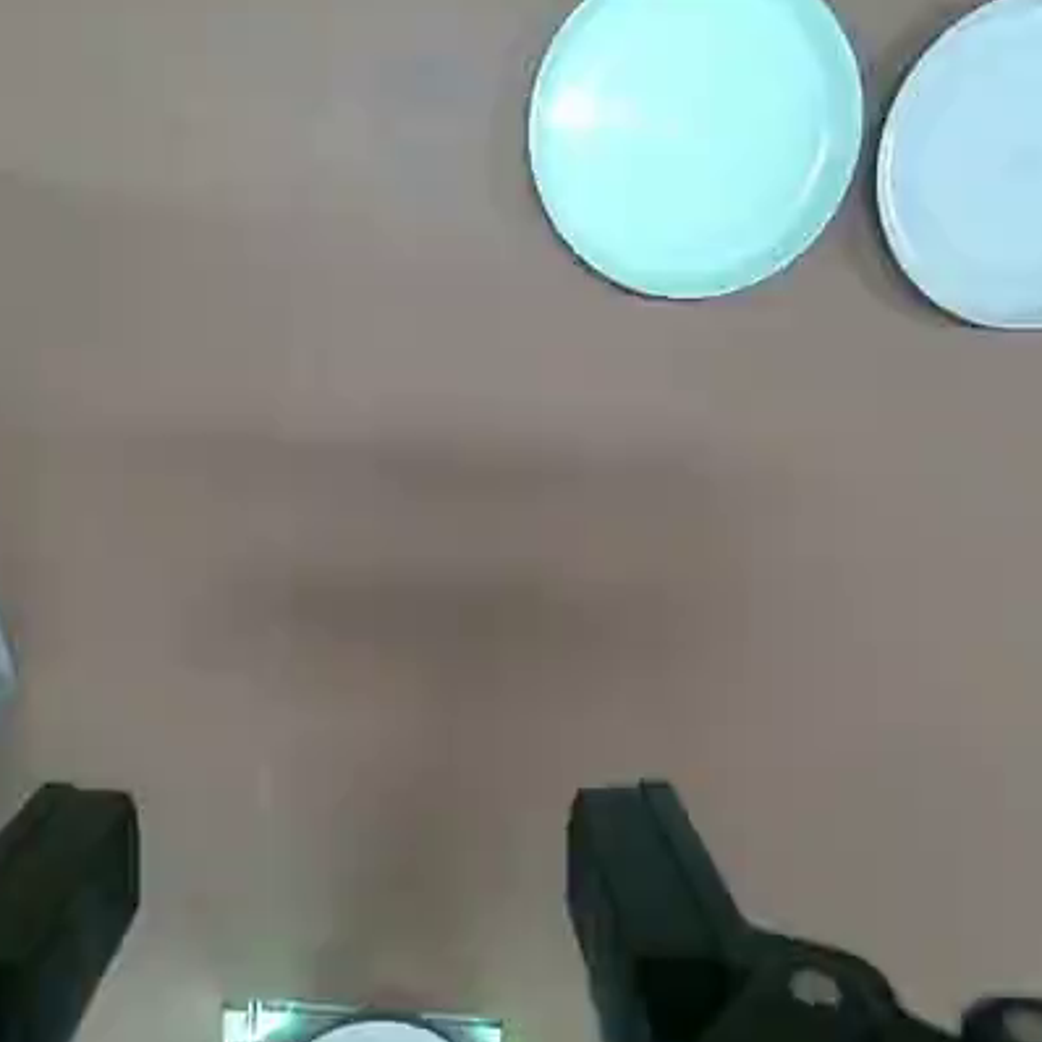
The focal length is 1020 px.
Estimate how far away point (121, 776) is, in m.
0.667
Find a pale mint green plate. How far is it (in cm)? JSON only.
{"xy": [697, 95], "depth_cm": 56.6}
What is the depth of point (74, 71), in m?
0.564
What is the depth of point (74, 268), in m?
0.589
